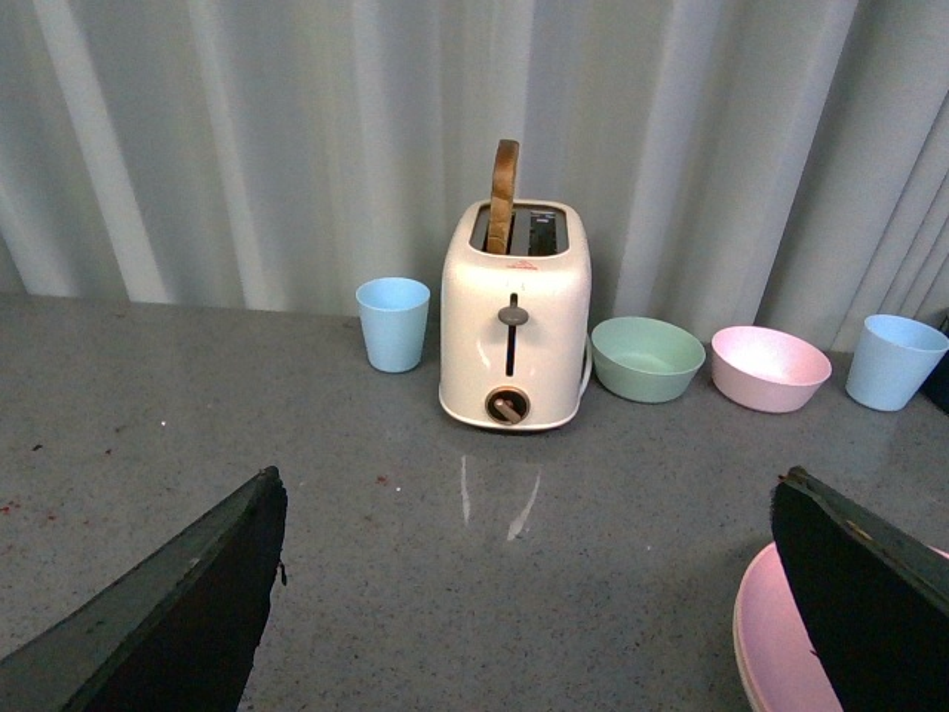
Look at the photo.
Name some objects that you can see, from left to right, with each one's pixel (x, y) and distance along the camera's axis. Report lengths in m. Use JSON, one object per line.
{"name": "light blue cup", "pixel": [392, 310], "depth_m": 0.590}
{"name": "cream toaster", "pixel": [515, 355], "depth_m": 0.493}
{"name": "green bowl", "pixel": [639, 359], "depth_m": 0.680}
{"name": "pink bowl", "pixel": [764, 370], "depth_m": 0.662}
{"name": "light blue cup", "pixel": [893, 355], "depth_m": 0.580}

